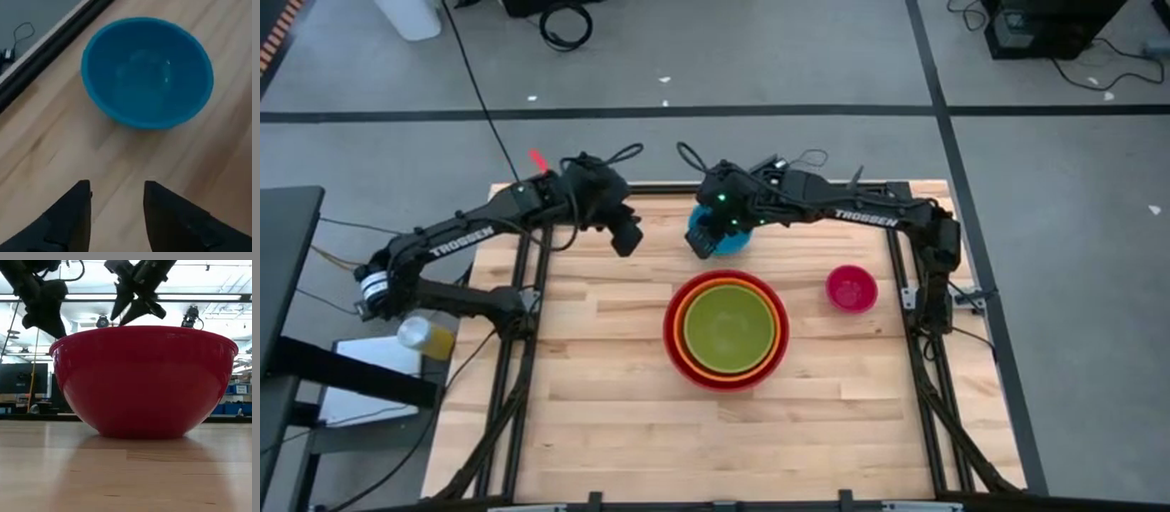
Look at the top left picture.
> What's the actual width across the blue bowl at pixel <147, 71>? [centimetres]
15.5cm
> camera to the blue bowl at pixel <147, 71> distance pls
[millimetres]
370mm
